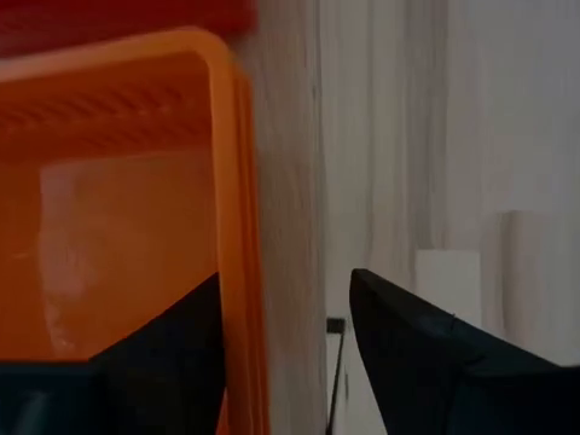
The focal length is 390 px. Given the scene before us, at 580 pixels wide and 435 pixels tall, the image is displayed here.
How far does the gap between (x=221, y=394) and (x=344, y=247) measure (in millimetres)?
209

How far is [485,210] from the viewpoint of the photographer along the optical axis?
0.884 feet

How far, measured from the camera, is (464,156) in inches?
10.63

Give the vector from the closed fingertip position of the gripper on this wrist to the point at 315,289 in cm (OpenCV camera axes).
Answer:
(0.6, 0.6, 3.1)

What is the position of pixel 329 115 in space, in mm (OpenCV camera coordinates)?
(28, -73, 283)

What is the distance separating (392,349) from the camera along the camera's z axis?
0.083 m

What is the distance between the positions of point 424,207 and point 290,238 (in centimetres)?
16.3

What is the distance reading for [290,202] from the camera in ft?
0.462

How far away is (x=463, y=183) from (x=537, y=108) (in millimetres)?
65

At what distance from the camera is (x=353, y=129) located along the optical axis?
28.1 cm

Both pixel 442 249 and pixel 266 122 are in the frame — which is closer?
pixel 266 122

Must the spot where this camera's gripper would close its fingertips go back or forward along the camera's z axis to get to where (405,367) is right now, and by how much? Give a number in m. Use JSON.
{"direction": "back", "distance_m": 0.032}

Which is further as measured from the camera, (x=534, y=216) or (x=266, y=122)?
(x=534, y=216)

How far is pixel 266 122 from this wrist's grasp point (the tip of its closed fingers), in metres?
0.064

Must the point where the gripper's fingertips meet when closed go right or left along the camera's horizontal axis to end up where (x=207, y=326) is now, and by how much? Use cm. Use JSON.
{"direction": "left", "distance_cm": 1.8}

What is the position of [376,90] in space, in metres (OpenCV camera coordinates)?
(0.060, -0.089, 0.278)

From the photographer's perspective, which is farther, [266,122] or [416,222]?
[416,222]

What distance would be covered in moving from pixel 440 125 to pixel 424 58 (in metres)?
0.046

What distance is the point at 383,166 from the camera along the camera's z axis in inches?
10.97

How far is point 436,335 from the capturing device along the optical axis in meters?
0.070

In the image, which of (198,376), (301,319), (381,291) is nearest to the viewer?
(198,376)

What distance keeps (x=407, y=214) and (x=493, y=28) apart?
13.3cm

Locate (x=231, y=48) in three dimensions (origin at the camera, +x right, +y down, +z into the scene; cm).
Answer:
(-2.2, -6.2, 14.3)

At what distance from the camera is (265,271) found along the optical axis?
142mm

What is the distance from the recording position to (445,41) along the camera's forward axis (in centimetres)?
26.9

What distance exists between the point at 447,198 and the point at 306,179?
0.167 meters

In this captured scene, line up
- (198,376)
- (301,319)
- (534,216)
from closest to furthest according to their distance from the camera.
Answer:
1. (198,376)
2. (301,319)
3. (534,216)
